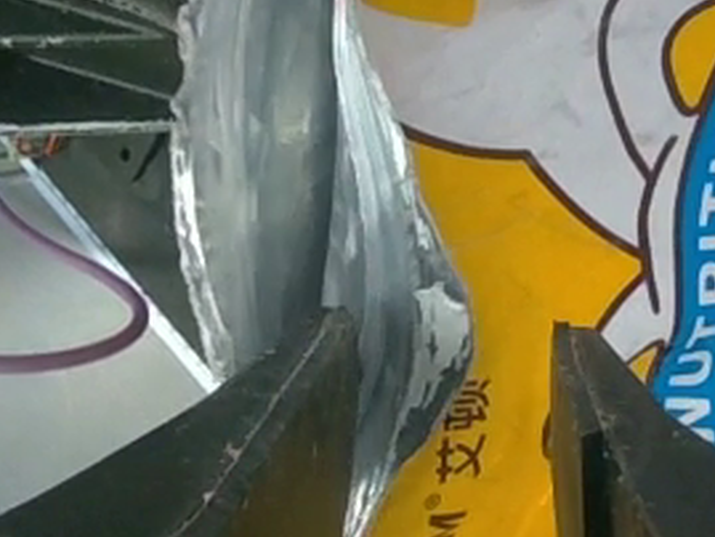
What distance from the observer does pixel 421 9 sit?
0.151m

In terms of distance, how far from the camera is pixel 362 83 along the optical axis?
14.0 cm

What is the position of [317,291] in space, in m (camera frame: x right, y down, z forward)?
(-0.005, 0.003, 0.153)

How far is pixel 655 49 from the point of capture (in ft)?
0.541

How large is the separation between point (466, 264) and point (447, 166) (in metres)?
0.017

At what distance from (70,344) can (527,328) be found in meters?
0.455

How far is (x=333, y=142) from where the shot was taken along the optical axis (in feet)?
0.477

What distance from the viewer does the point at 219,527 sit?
0.086 metres

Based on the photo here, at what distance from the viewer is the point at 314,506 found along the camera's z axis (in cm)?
12.6

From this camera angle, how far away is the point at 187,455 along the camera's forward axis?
0.100m

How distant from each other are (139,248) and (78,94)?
1.223 ft

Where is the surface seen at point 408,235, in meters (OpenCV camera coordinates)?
(0.007, -0.004, 0.148)

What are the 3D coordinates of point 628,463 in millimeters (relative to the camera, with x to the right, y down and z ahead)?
(22, 16, 92)

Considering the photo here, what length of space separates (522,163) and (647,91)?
0.87 inches

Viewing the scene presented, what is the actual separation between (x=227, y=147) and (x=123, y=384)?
46.1cm

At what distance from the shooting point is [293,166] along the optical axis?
0.472 feet

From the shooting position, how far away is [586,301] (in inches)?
7.16

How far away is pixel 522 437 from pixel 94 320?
42.7 cm
